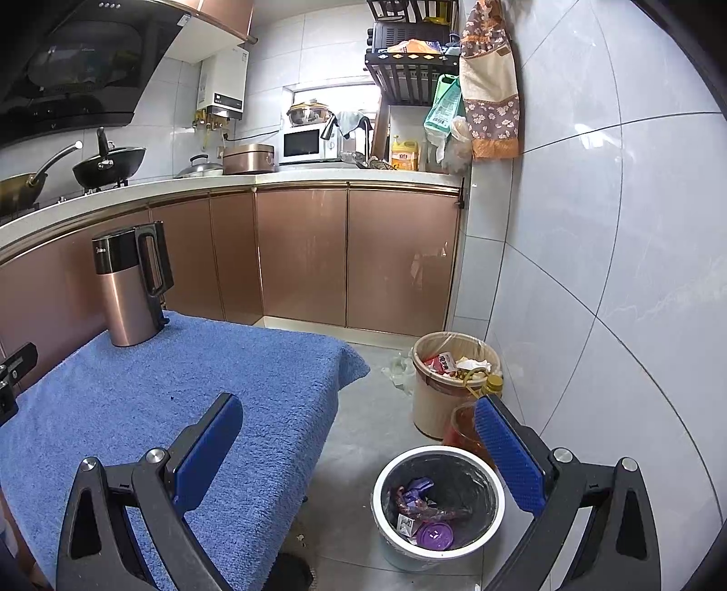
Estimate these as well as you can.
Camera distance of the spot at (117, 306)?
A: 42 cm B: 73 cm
A
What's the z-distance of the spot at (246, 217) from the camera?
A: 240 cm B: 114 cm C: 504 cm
B
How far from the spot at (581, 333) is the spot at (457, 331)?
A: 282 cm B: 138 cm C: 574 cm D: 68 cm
D
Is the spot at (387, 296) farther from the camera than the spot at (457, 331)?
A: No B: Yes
B
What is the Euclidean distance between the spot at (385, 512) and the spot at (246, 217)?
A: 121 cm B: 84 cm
A
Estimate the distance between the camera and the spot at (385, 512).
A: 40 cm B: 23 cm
A
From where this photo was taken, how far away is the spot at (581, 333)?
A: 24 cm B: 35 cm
B
